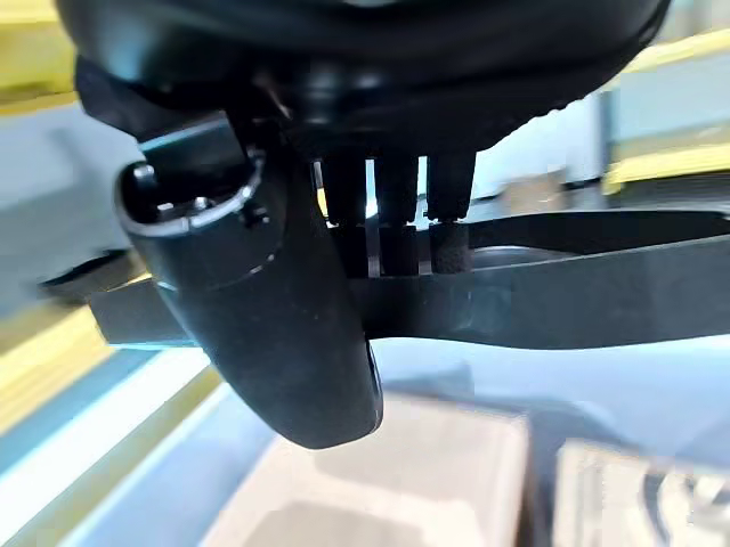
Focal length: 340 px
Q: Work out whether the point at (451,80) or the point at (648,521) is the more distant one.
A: The point at (648,521).
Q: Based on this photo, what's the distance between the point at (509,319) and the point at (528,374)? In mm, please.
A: 307 mm.
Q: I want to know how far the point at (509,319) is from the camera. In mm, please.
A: 88 mm.
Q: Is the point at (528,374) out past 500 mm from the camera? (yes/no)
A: No.
